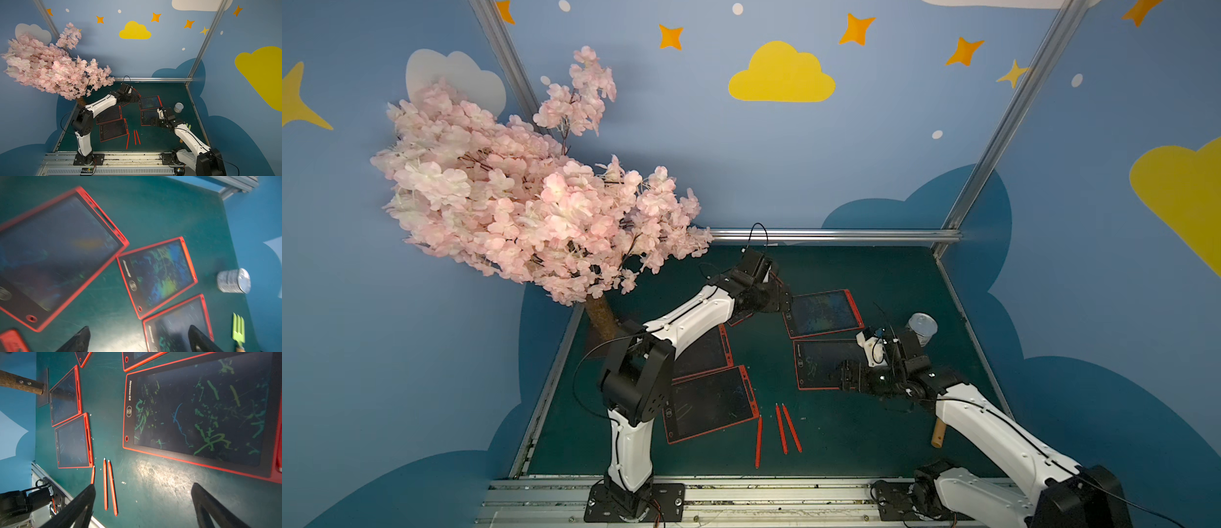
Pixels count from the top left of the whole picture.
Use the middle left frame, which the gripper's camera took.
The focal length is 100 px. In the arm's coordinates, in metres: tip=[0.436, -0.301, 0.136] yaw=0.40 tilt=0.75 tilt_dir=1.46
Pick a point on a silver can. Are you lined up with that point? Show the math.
Silver can: pixel (233, 281)
Where the gripper would land, going straight down: (115, 307)
Gap right in the image ≈ 0.350 m
Gap up in the image ≈ 0.057 m
Image right, in the arm's axes = (cos(yaw), sin(yaw)) = (cos(0.40), sin(0.40)) = (0.921, 0.389)
Image up, in the arm's axes = (-sin(yaw), cos(yaw)) = (-0.389, 0.921)
Move = gap right · image right + gap up · image up = 0.350 · (0.921, 0.389) + 0.057 · (-0.389, 0.921) = (0.300, 0.189) m
Target = tip + move = (0.436, -0.301) + (0.300, 0.189) = (0.736, -0.112) m
Length of the move = √(0.300² + 0.189²) = 0.355 m
Lined up (within 0.02 m)? 0.355 ≥ 0.02, so no
